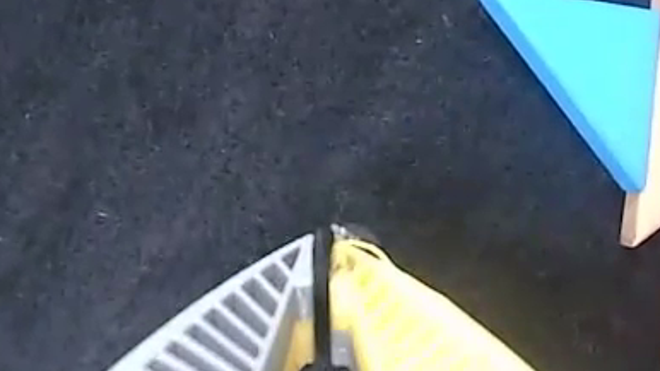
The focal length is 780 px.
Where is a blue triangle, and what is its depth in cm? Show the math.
Position in the image: (592, 50)
Endpoints: (553, 95), (657, 15)
Size in pixels = sqrt((657 - 553)^2 + (95 - 15)^2) = 131 px
Real size ≈ 2.5 cm
Depth = focal length * real size / size in pixels = 780 * 2.5 / 131 = 14.9 cm
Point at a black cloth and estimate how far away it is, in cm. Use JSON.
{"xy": [163, 28], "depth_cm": 15.3}
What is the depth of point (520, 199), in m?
0.154
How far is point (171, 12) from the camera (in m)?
0.153
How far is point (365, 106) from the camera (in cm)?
15.4
